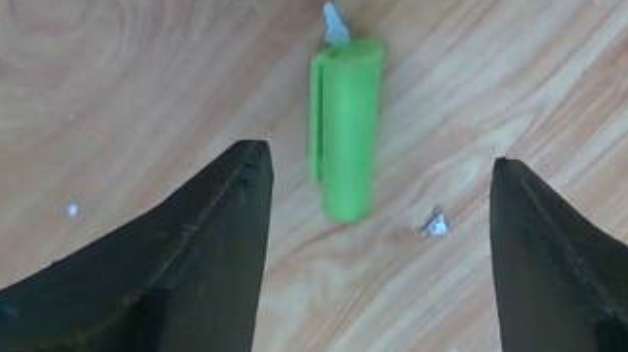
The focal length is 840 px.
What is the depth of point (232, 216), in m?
0.111
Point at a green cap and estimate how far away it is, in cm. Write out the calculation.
Location: (345, 70)
Edges: (312, 127), (376, 132)
Apparent size = √((376 − 312)² + (132 − 127)²) = 64 px
Real size ≈ 1.4 cm
Depth = focal length × real size / apparent size = 840 × 1.4 / 64 = 18.4 cm
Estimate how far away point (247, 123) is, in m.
0.186
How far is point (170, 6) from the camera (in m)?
0.173
